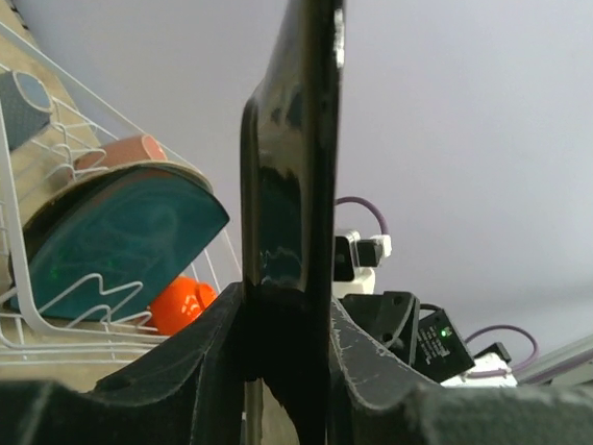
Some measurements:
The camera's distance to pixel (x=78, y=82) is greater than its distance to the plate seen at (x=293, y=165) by 66.8 cm.
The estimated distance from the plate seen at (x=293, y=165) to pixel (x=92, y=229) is 34.3 cm.
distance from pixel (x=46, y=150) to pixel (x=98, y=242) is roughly 26.1 cm
